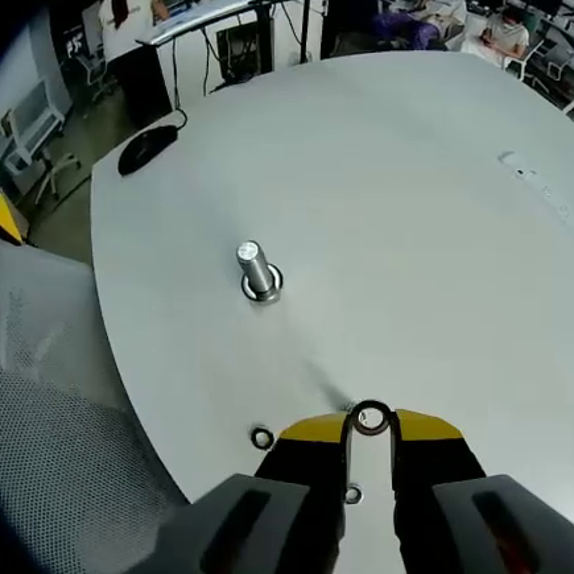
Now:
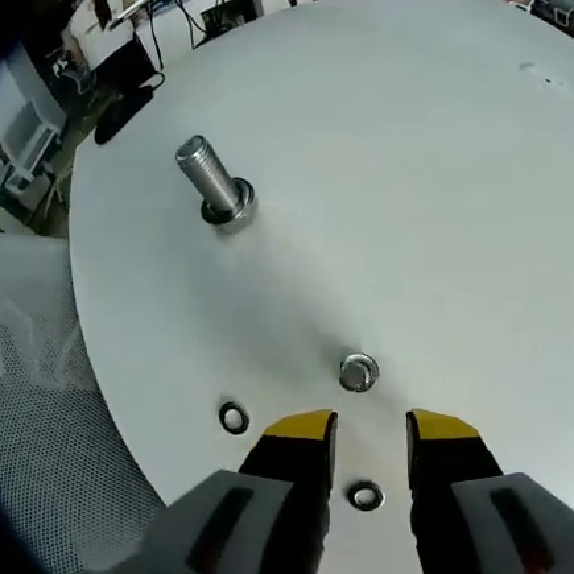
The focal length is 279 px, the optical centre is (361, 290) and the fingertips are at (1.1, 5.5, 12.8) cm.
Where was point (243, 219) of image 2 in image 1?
[274, 299]
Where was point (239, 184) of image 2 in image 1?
[272, 270]
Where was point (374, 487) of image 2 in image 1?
[357, 487]
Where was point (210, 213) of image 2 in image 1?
[247, 289]
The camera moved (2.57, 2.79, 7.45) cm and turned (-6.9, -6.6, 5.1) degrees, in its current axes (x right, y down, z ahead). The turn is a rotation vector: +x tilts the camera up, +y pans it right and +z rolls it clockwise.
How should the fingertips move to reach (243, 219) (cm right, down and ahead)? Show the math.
Same point in image 1: (274, 299)
Lens distortion: too large to triangulate
Depth ≈ 15.7 cm
Right of the camera ≈ -7.2 cm
Down from the camera ≈ -4.4 cm
From the fingertips = (right, down, depth) − fingertips = (-7.2, -4.4, 15.7) − (1.1, 5.5, 12.8) = (-8.3, -9.9, 2.9) cm
If I closed now, would that point be between the fingertips? no
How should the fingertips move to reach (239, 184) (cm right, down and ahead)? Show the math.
Same point in image 1: (272, 270)
Lens distortion: too large to triangulate
Depth ≈ 15.4 cm
Right of the camera ≈ -7.6 cm
Down from the camera ≈ -6.7 cm
From the fingertips = (right, down, depth) − fingertips = (-7.6, -6.7, 15.4) − (1.1, 5.5, 12.8) = (-8.7, -12.2, 2.6) cm
If I closed now, would that point be between the fingertips? no
